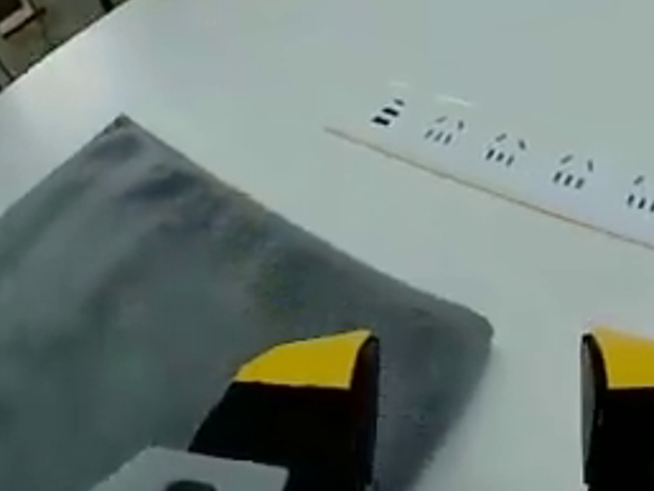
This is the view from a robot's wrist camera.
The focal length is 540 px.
Prompt: What's the distance to the power strip seen at x=563, y=186 from the camera position? Tell me briefly.
Response: The power strip seen at x=563, y=186 sits about 10.4 inches away.

Prompt: What's the camera depth reading for the spot at x=431, y=148? Tell me briefly.
Response: Depth: 12.3 inches.

Prompt: Find the distance between the spot at x=273, y=278 and the camera. Tell me briefly.
Response: Roughly 11.3 inches from the viewpoint.

Prompt: please estimate depth for the spot at x=510, y=118
Tell me briefly.
Response: 12.1 inches from the camera.

Prompt: Which sits closer to the camera, the spot at x=484, y=413 or the spot at x=268, y=240, in this frame? Tell me briefly.
Response: Closer: the spot at x=484, y=413

Prompt: The power strip seen at x=563, y=186 to the spot at x=268, y=240, how far? Tell me briefly.
Response: They're about 6.5 inches apart.

